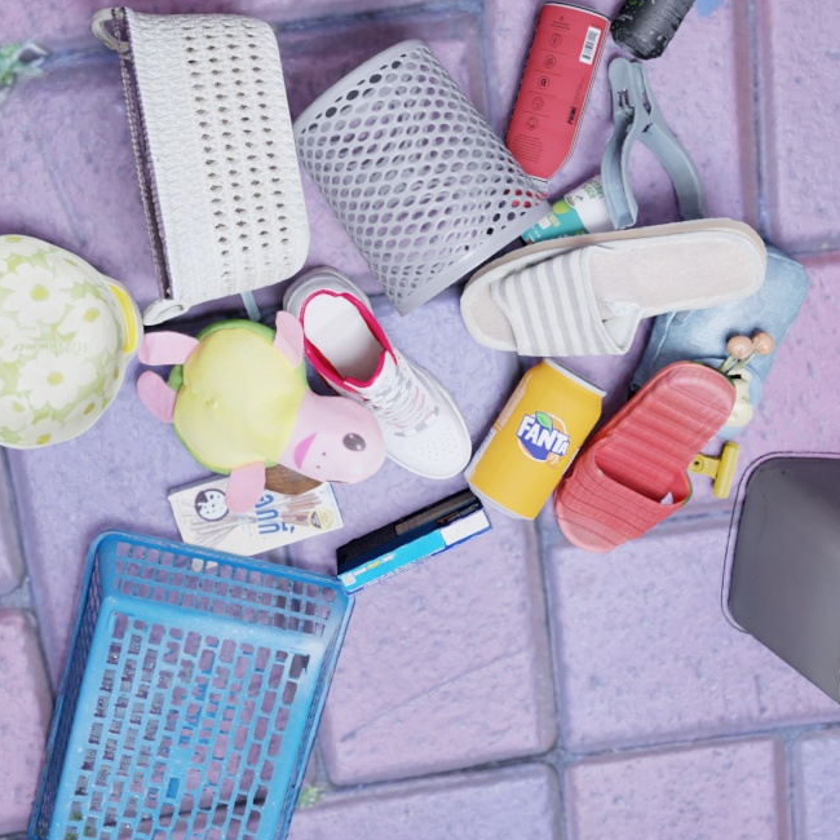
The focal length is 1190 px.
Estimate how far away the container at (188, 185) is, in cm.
97.4
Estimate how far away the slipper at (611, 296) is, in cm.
103.4
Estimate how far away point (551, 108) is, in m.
1.02
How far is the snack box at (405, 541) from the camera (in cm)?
111.7
